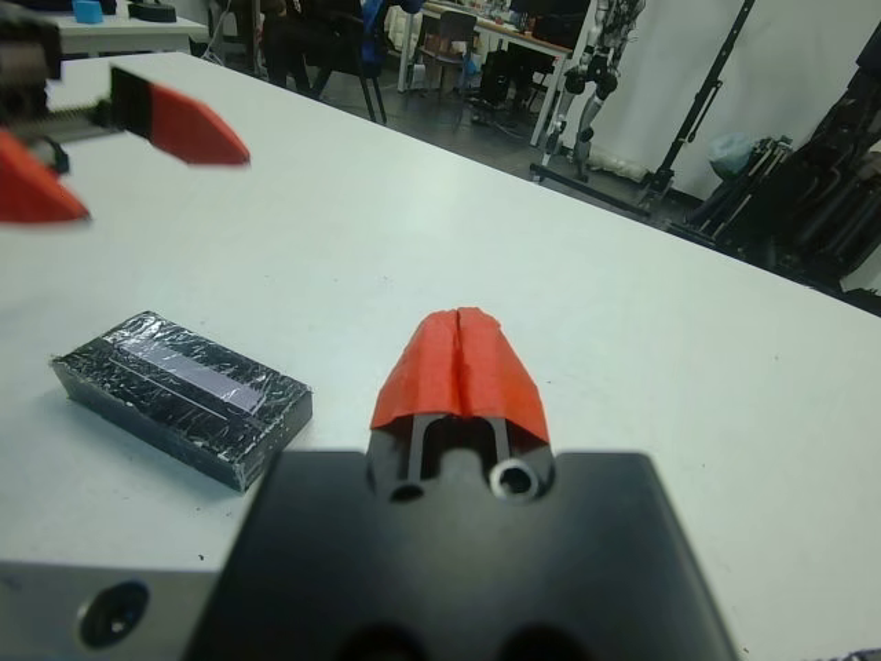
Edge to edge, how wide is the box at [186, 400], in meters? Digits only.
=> 0.061
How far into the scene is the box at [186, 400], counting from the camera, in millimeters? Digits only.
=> 202
